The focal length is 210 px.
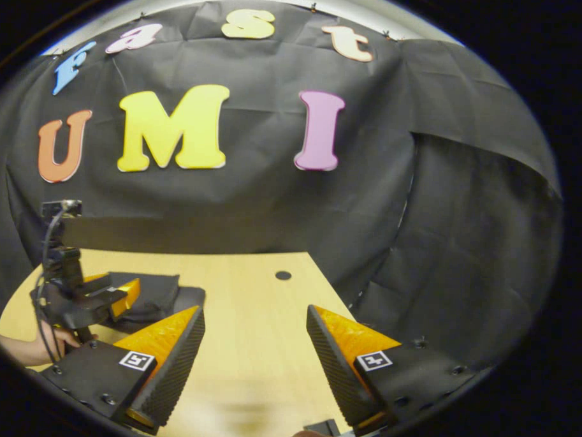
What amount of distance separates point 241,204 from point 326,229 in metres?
0.350

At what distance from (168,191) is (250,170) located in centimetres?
26.8

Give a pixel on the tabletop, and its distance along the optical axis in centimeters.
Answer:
[256,350], 35.2 centimeters

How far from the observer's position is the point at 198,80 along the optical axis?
17.82 inches

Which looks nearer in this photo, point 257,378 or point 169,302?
point 257,378

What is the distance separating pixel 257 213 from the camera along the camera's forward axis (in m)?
0.675

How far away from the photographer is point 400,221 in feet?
2.757

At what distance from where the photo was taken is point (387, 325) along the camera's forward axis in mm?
844

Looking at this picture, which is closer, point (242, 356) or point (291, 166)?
point (242, 356)

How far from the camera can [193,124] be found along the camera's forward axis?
497 mm

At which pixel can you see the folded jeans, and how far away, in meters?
[153, 297], 0.399 meters

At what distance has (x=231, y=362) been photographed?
1.005 feet

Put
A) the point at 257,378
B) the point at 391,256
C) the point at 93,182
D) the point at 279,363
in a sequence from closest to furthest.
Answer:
the point at 257,378, the point at 279,363, the point at 93,182, the point at 391,256

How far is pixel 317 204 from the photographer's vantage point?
736 mm

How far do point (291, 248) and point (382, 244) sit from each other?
424 mm

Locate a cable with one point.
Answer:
[51,226]

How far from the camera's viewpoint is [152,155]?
48.8cm

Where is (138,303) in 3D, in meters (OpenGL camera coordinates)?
(-0.370, -0.241, -0.360)

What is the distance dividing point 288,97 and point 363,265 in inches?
32.87

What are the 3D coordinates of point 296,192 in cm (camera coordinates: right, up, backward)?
(2.1, 9.8, -69.0)
